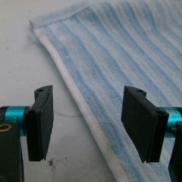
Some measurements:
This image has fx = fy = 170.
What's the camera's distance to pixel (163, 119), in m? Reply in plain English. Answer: The camera sees pixel (163, 119) at a depth of 0.072 meters.
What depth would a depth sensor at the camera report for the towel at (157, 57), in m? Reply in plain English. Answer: Looking through the camera, the towel at (157, 57) is about 0.177 meters away.
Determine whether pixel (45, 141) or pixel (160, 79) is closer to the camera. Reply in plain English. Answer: Between pixel (45, 141) and pixel (160, 79), the one that comes first in depth is pixel (45, 141).
